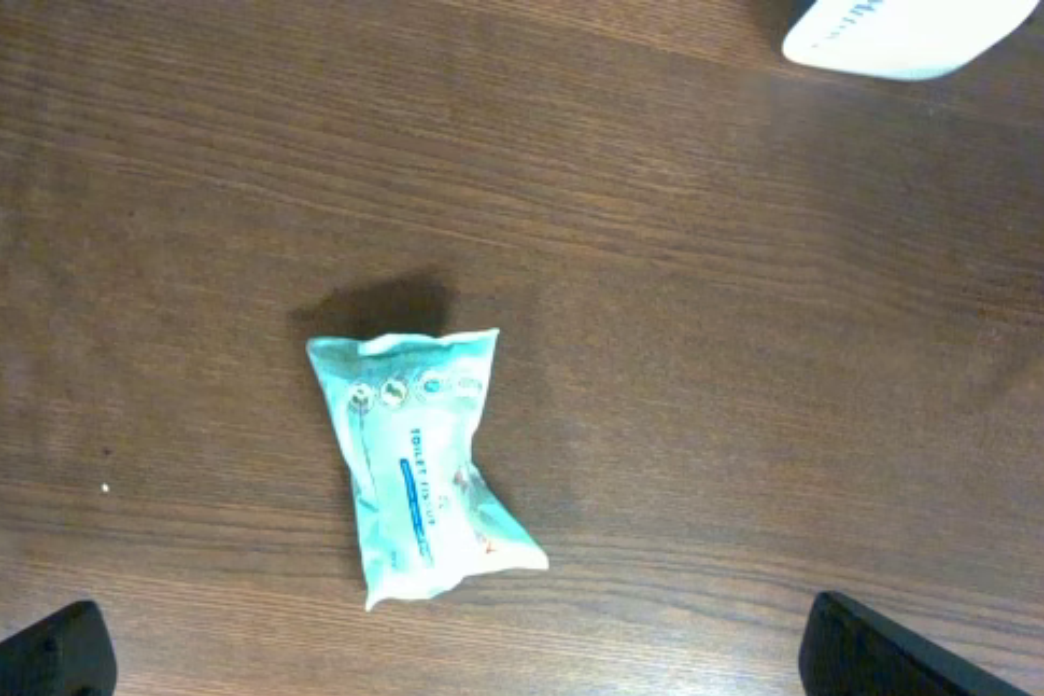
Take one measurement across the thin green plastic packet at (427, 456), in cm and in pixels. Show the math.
True size ≈ 11.0 cm
Endpoints: (401, 335), (455, 584)
Size in the image = sqrt((455 - 401)^2 + (584 - 335)^2) = 255 px
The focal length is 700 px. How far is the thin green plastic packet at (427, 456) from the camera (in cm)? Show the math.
Distance = focal length * true size / size in the image = 700 * 11.0 / 255 = 30.2 cm
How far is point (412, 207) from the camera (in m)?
0.322
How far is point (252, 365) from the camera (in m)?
0.317
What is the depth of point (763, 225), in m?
0.342
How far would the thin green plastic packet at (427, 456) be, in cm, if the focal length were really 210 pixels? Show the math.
Distance = focal length * true size / size in the image = 210 * 11.0 / 255 = 9.1 cm
